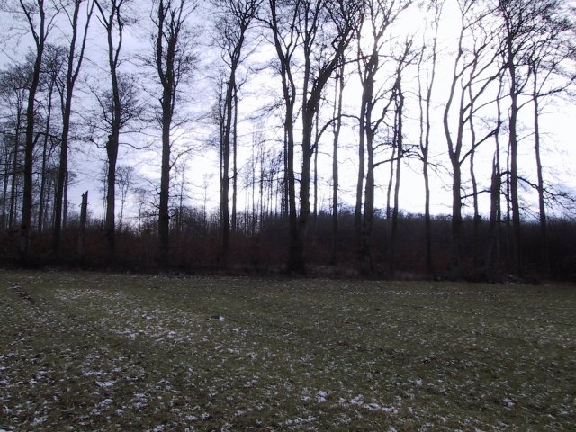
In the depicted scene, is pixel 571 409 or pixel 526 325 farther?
pixel 526 325

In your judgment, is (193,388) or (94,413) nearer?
(94,413)

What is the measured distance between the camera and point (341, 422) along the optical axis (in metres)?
3.41

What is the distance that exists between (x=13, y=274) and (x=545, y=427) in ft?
55.0

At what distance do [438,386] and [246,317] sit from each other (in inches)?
172

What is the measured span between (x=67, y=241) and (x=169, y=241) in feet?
16.8

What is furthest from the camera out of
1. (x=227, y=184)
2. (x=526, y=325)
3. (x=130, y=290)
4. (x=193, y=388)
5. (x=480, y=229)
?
(x=480, y=229)

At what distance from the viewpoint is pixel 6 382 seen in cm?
392

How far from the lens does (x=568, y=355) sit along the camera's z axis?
231 inches

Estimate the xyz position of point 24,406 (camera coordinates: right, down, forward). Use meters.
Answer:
(-2.31, 1.67, 3.43)

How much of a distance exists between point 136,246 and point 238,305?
1297 centimetres

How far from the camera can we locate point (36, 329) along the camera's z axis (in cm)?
615

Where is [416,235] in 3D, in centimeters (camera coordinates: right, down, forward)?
(1340, 202, 4075)

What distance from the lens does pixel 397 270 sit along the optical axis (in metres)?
24.9

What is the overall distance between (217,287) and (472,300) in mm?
8073

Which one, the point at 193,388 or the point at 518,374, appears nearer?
the point at 193,388

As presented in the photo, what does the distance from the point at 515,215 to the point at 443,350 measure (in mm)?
19252

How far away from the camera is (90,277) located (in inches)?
568

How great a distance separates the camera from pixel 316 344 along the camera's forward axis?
19.8ft

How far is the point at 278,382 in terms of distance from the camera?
430 cm

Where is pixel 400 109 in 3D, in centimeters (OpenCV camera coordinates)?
(629, -599, 2189)

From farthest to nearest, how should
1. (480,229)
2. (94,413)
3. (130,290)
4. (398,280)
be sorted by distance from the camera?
(480,229) > (398,280) > (130,290) > (94,413)

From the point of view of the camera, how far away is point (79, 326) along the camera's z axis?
6.50 meters
